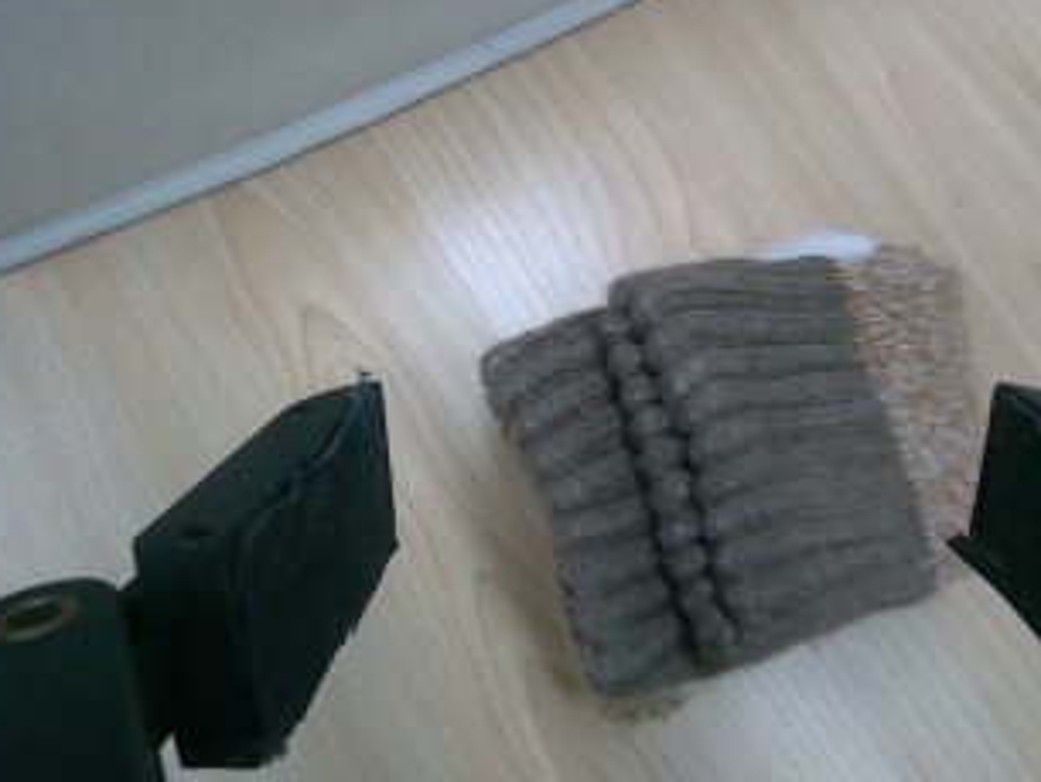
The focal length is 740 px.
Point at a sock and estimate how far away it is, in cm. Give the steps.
Location: (735, 476)
Edge pixels: (697, 265), (824, 630)
Apparent span = sqrt((824 - 697)**2 + (630 - 265)**2) = 386 px
Real span ~ 8.0 cm
Depth = focal length * real span / apparent span = 740 * 8.0 / 386 = 15.3 cm
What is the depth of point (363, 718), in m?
0.20
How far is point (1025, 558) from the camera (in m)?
0.09
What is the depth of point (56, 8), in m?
0.16
